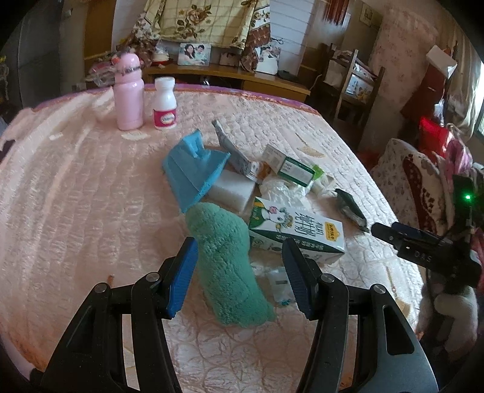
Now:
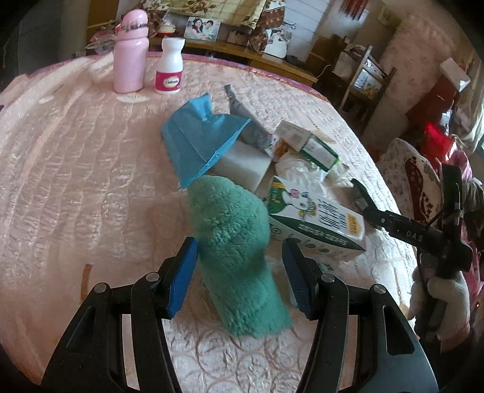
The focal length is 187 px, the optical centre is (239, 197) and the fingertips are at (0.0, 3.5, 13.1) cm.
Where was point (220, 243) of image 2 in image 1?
[209, 253]
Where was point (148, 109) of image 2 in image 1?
[150, 146]
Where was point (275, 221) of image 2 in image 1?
[255, 234]
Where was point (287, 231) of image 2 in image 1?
[267, 241]
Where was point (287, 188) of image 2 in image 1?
[266, 206]
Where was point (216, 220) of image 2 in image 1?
[206, 236]
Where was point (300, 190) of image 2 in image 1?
[278, 207]
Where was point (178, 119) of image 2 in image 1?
[175, 155]
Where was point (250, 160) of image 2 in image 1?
[236, 186]
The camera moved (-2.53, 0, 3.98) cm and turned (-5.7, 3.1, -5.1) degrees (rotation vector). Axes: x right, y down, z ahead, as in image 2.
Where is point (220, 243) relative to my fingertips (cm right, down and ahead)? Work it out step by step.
In image 1: (209, 253)
Lens distortion: small
Corrected for the turn = (209, 253) rotated by (5.7, -3.1, 5.1) degrees = (195, 230)
Shift in x = 195 - 220 = -25 px
Pixels from centre = 195 - 239 = -44 px
Depth = (focal length * move right - pixels from centre * move ahead) / shift = (187 * (-2.53) - (-44) * 3.98) / (-25) = (-473.11 - (-175.12)) / (-25) = -297.99 / (-25) = 11.9 cm
Right of the camera = (x - centre x) * depth / focal length = (220 - 239) * 11.9 / 187 = -1.2 cm
Down from the camera = (y - centre y) * depth / focal length = (243 - 197) * 11.9 / 187 = 2.9 cm
Offset = (right, down, depth) - fingertips = (-1.2, 2.9, 11.9) - (0.0, 3.5, 13.1) = (-1.2, -0.6, -1.2) cm
Would closing now pinch that exact spot? yes
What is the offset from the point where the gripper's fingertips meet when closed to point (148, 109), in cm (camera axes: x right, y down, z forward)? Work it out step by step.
In image 1: (150, 146)
Lens distortion: too large to triangulate
Estimated depth ≈ 24.5 cm
Right of the camera ≈ -14.3 cm
Down from the camera ≈ -13.9 cm
Offset = (right, down, depth) - fingertips = (-14.3, -13.9, 24.5) - (0.0, 3.5, 13.1) = (-14.3, -17.4, 11.4) cm
Would closing now pinch that exact spot? no
